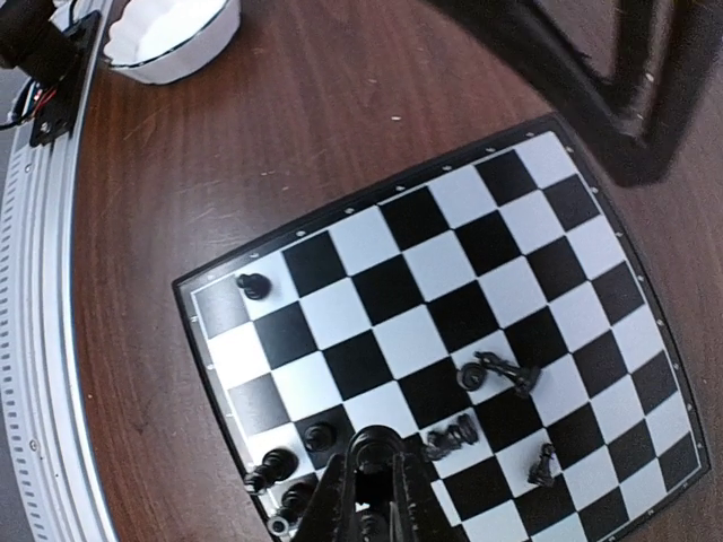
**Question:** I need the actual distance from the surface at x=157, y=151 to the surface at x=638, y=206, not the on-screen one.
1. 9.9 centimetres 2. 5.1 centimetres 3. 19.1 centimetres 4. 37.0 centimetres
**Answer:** 4

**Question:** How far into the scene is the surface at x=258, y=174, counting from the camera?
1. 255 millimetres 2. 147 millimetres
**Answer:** 1

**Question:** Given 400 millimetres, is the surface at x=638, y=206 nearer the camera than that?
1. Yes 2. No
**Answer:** 1

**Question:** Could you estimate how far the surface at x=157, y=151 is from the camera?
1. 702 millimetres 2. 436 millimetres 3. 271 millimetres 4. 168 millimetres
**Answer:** 3

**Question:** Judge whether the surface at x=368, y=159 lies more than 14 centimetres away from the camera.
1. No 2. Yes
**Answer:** 2

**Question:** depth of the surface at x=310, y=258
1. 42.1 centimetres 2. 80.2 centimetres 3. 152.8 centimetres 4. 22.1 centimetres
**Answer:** 4

